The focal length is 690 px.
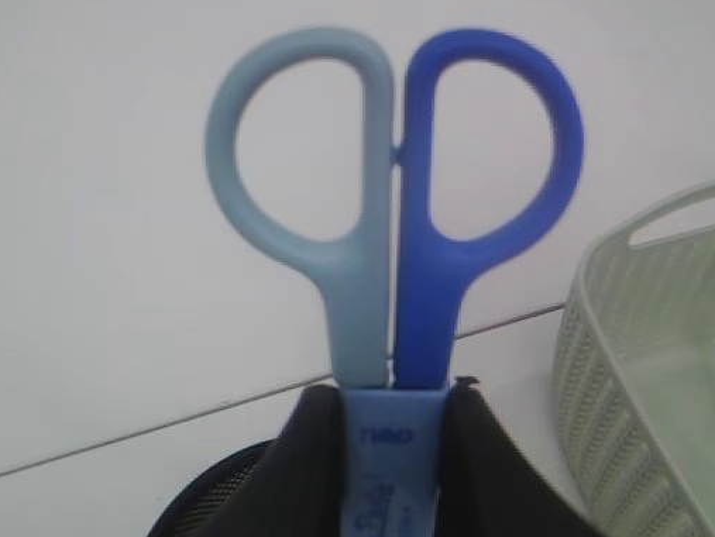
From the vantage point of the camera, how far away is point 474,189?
37.8 cm

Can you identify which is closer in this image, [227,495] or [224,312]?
[227,495]

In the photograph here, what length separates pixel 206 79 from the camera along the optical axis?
42.0 centimetres

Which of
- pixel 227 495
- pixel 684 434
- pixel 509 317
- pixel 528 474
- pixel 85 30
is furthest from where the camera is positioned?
pixel 85 30

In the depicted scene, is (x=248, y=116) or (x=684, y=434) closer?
(x=684, y=434)

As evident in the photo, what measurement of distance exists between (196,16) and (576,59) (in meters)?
0.252

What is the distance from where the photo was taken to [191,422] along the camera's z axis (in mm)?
286

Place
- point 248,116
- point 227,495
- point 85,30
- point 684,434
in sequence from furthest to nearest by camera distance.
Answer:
point 85,30 → point 248,116 → point 684,434 → point 227,495

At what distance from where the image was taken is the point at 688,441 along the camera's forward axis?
0.292m

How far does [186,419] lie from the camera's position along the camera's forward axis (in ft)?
0.945

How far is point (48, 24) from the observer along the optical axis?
1.447 ft

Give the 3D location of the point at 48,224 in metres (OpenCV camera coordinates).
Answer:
(-0.150, -0.021, 0.344)

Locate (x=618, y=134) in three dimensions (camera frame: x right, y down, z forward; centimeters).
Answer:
(15.7, -8.1, 41.4)

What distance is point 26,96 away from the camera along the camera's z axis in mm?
400

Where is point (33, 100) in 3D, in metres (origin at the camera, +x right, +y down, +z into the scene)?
(-0.182, -0.095, 0.398)

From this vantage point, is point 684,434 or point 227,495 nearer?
point 227,495

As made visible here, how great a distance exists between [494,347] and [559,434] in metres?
0.050

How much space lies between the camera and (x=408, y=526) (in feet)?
0.382

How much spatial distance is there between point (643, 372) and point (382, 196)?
0.250 metres

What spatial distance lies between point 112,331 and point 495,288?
178mm

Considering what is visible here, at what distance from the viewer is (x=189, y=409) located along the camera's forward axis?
0.289 m

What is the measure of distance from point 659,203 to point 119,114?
0.291 meters

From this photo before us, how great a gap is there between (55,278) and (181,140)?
0.345 ft
